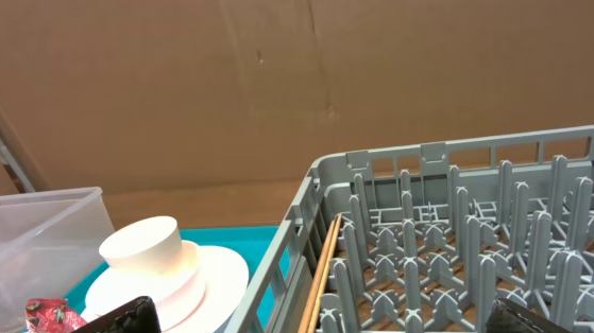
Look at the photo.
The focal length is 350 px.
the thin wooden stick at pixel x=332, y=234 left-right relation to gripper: Right.
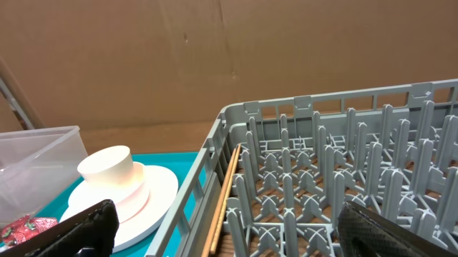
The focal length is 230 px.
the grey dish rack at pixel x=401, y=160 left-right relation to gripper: Right.
